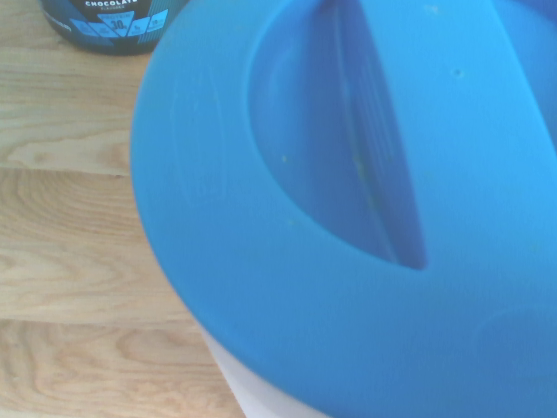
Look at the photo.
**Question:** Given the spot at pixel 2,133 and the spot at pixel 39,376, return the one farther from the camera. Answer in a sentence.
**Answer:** The spot at pixel 2,133 is deeper.

